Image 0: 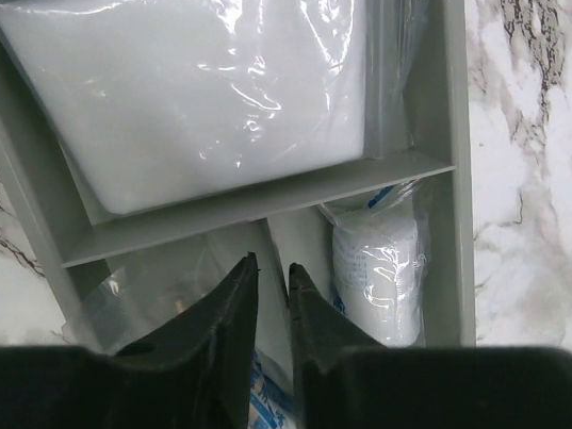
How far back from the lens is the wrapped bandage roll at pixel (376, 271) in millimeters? Approximately 151 mm
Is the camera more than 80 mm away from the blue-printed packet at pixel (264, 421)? Yes
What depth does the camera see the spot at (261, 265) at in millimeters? Approximately 178 mm
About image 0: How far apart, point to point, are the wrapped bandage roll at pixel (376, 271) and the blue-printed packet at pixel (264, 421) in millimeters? Approximately 80 mm
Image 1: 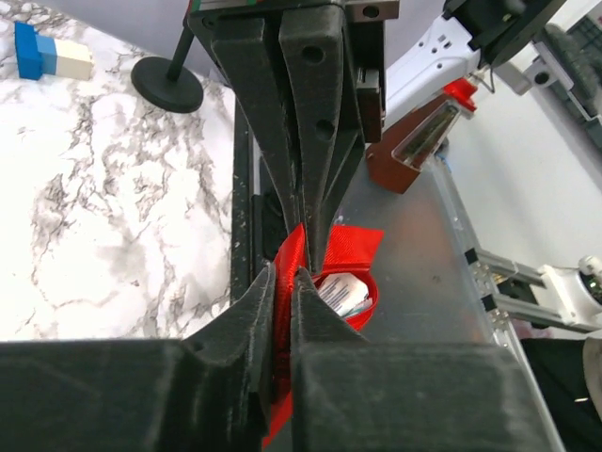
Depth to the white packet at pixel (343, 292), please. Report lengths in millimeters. Approximately 247 mm
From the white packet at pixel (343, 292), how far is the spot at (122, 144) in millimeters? Approximately 382 mm
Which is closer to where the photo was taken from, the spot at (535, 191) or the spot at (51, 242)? The spot at (51, 242)
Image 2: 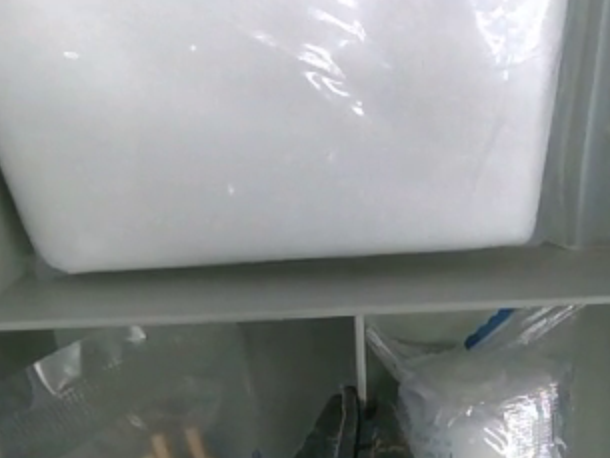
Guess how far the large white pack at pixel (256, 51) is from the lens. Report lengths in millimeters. Approximately 124 mm
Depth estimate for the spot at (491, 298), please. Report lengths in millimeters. Approximately 132 mm
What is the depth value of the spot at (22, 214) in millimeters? Approximately 141 mm
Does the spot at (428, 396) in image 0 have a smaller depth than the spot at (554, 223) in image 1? Yes
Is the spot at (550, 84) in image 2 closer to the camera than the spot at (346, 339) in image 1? No
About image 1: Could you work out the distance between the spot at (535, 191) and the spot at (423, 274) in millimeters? Approximately 1937 mm
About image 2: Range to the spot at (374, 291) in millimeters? Approximately 138 mm
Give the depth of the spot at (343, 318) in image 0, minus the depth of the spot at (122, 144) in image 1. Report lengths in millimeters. -384 mm
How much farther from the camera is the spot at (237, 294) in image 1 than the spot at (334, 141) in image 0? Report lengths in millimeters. 318 mm
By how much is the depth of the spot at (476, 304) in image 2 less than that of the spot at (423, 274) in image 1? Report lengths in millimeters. 552 mm
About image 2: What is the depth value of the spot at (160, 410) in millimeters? Approximately 160 mm
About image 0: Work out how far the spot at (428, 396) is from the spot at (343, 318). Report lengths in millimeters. Approximately 64 mm
